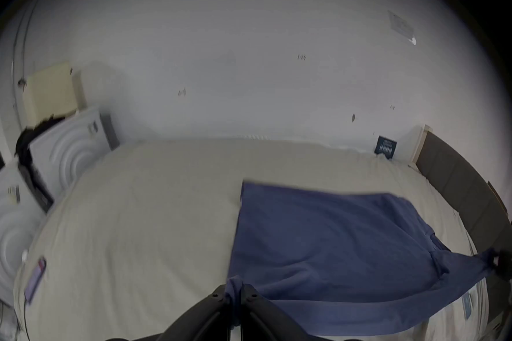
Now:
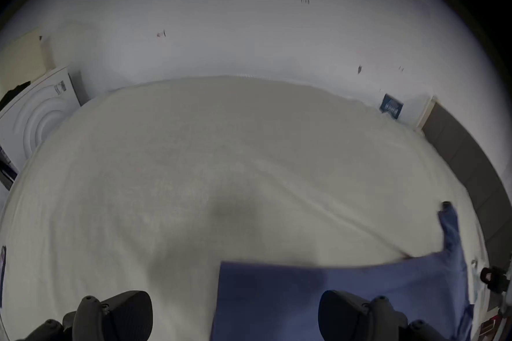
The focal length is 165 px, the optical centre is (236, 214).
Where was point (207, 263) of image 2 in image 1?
[220, 266]
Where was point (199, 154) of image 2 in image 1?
[219, 219]
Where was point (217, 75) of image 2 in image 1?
[230, 159]
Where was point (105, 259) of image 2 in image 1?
[168, 263]
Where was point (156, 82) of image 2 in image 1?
[188, 156]
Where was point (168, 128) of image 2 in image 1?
[201, 200]
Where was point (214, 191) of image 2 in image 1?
[225, 237]
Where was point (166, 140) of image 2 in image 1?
[201, 208]
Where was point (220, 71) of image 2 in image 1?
[232, 155]
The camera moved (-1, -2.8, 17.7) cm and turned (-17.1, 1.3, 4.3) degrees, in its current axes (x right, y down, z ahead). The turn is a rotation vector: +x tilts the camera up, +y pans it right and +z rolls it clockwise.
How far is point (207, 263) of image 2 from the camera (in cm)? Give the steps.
In image 1: (220, 266)
Lens distortion: small
Corrected for the turn = (220, 266) rotated by (17.1, -1.3, -4.3) degrees = (219, 216)
Shift in y = 216 - 263 = -47 px
Pixels from centre = 216 - 214 = 2 px
Depth = (focal length * move down - pixels from centre * move ahead) / shift = (165 * (-2.8) - 2 * 17.7) / (-47) = (-462 - 35.4) / (-47) = -497.4 / (-47) = 10.6 cm
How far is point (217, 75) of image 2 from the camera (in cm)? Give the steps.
In image 1: (230, 159)
Lens distortion: too large to triangulate
Estimated depth ≈ 26.4 cm
